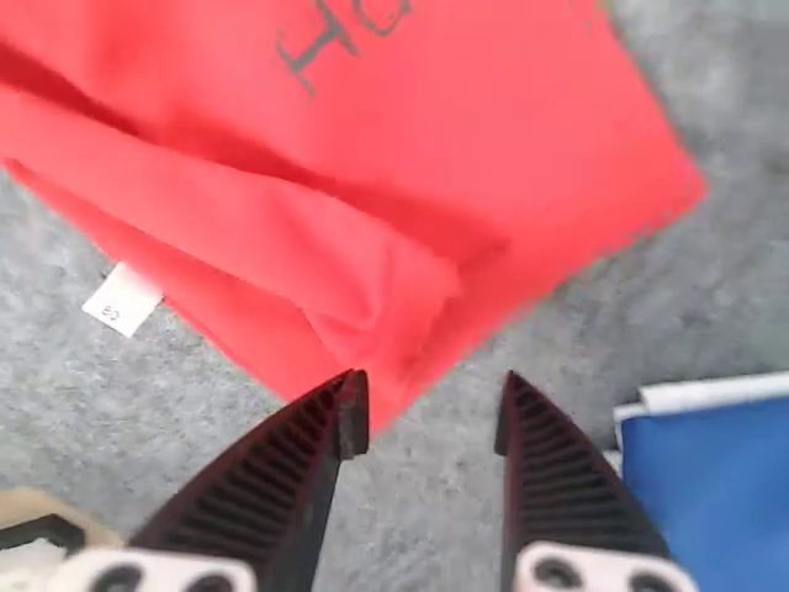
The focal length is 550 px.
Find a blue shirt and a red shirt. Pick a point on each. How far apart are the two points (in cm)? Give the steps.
Blue shirt: at (715, 481), depth ≈ 17.0 cm
Red shirt: at (370, 160), depth ≈ 15.6 cm
Offset in the image plane ≈ 14.1 cm
Depth offset = 17.0 − 15.6 = 1.4 cm
Distance = √(offset in the image plane² + depth offset²) = √(14.1² + 1.4²) = 14.2 cm
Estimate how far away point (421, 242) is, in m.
0.165
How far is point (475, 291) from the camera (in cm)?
17.1
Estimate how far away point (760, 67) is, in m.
0.151
